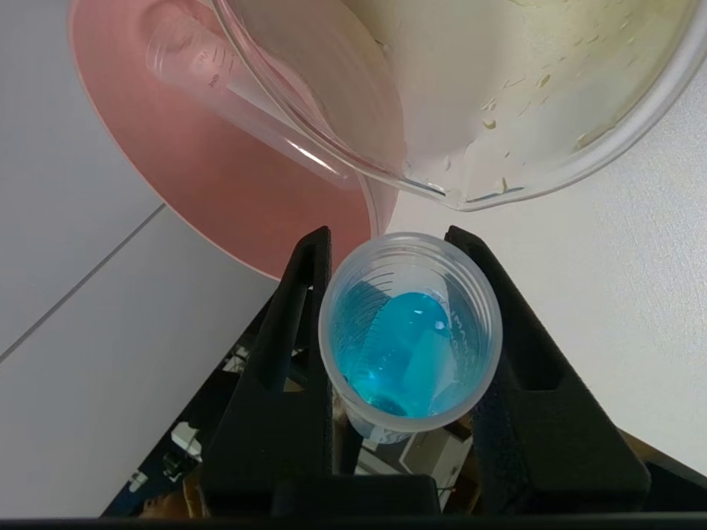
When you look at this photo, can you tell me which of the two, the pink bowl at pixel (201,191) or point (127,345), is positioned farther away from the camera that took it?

point (127,345)

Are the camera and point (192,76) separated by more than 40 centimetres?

nope

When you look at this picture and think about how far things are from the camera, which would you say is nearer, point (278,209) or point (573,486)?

point (573,486)

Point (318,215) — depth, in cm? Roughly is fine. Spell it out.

twenty-six centimetres

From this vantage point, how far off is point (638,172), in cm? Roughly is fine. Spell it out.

nineteen centimetres

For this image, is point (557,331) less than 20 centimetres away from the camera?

nope

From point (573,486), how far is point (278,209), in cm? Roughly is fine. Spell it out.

twenty-two centimetres

